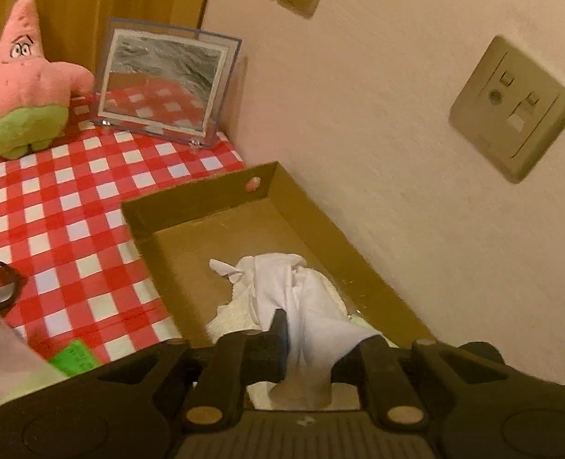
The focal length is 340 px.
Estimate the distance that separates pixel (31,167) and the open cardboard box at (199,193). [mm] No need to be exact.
277 mm

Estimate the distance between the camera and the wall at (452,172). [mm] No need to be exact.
270 mm

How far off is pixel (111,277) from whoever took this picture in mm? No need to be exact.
340 mm

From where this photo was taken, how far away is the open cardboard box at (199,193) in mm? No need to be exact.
394 mm

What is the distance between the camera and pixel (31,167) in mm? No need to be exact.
397 mm

